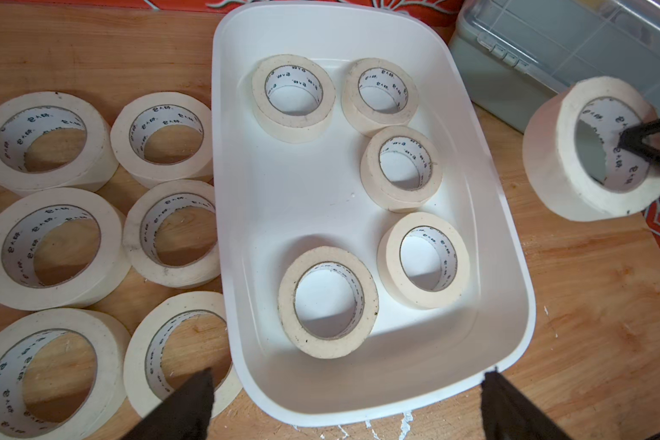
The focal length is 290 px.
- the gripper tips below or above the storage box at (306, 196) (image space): Below.
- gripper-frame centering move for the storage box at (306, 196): 5 centimetres left, 6 centimetres down.
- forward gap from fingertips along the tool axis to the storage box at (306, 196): 30 centimetres.
